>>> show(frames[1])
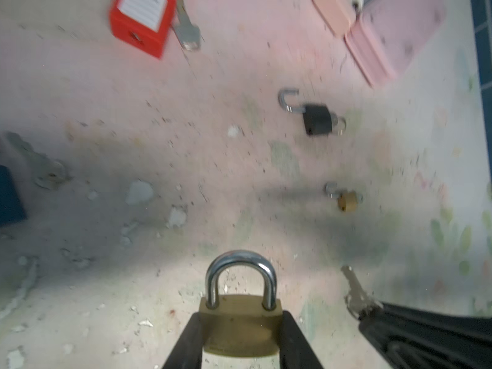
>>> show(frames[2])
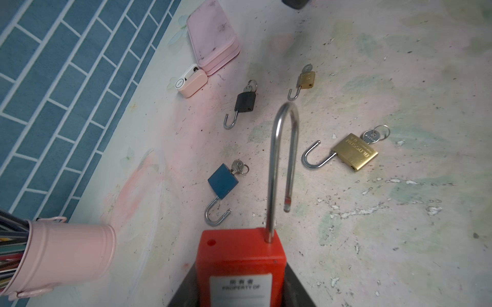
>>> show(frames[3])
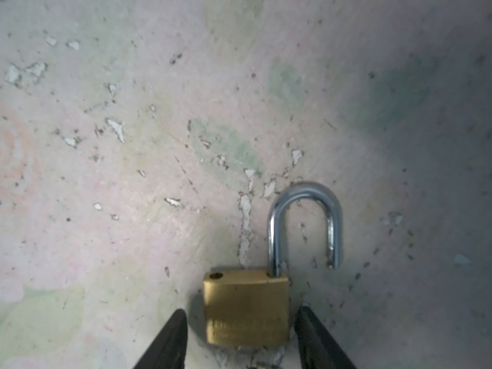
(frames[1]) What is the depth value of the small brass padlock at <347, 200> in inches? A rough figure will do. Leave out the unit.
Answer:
10
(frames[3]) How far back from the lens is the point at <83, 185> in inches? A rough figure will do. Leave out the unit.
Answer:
4
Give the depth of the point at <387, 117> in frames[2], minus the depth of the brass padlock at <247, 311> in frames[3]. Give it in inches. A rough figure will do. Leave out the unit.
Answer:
4
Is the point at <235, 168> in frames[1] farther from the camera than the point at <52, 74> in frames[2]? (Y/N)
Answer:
N
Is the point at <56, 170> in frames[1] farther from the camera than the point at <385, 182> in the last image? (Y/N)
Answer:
Y
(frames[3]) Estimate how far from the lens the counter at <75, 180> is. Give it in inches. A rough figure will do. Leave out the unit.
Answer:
4
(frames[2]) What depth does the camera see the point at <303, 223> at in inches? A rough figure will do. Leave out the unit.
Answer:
8
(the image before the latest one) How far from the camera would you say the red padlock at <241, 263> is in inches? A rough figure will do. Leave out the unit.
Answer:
3
